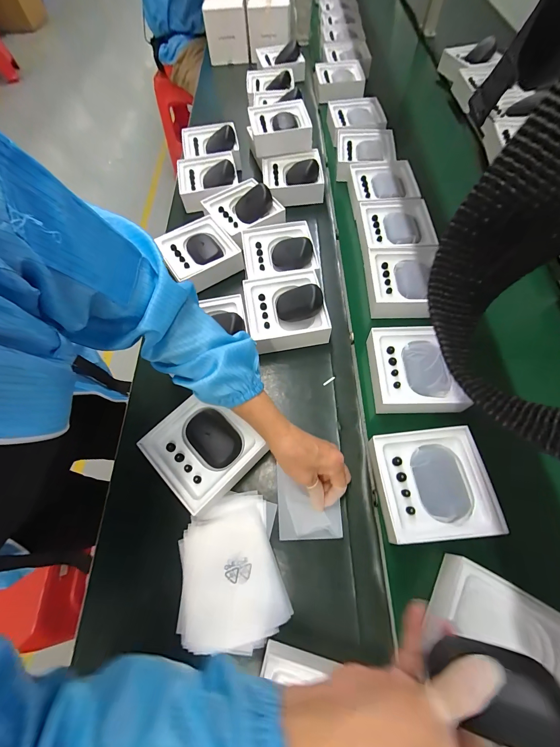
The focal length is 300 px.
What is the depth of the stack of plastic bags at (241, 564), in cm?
39.0
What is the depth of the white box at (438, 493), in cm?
40.8
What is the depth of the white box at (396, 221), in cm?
63.1
